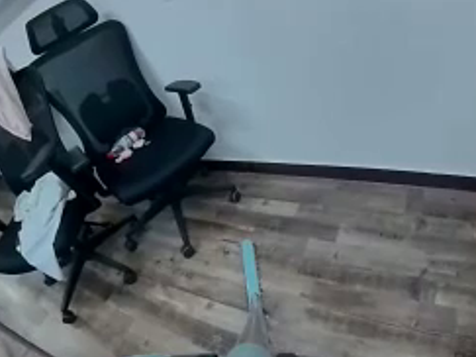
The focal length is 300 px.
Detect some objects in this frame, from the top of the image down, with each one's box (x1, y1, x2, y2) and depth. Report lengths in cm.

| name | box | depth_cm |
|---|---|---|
| black office chair | [31, 20, 241, 259] | 125.8 |
| light blue cloth | [14, 173, 74, 279] | 110.8 |

